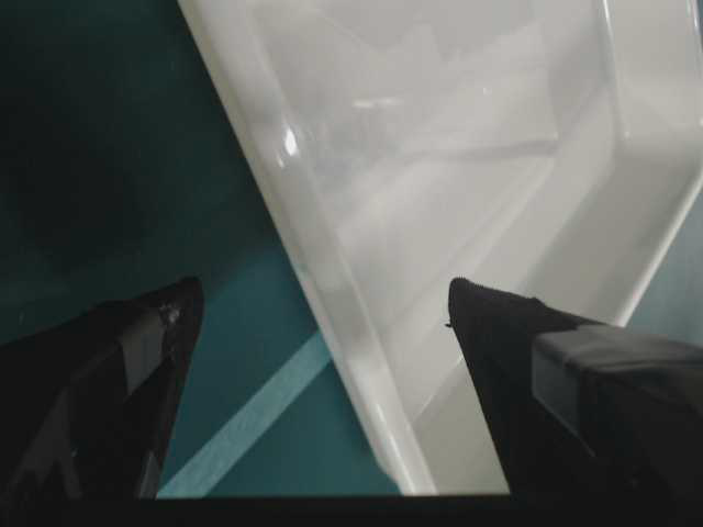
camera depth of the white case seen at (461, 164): 266 millimetres.
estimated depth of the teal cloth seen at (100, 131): 157 millimetres.
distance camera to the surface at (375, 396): 183 millimetres.
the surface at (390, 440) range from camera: 189 millimetres.
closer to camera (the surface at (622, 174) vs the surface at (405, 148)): The surface at (405, 148).
